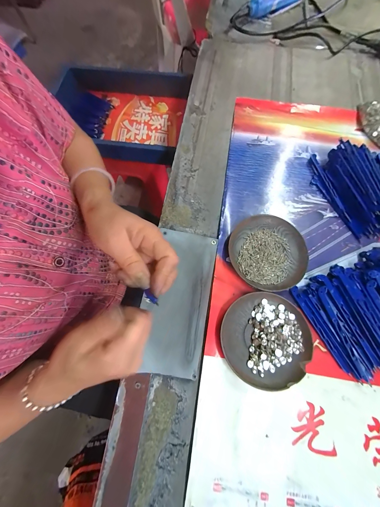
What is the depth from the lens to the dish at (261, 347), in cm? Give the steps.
Opposite edges: (266, 292), (266, 390)
Physical size across the line of sight ≈ 13.0 cm
Size in pixels = 390 - 292 = 98 px
Focal length ≈ 200 px
Depth = focal length · physical size / size in pixels = 200 · 13.0 / 98 = 26.5 cm
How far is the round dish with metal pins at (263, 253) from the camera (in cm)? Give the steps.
Opposite edges: (228, 254), (308, 254)
Physical size across the line of sight ≈ 12.3 cm
Size in pixels = 308 - 228 = 80 px
Depth = focal length · physical size / size in pixels = 200 · 12.3 / 80 = 30.8 cm
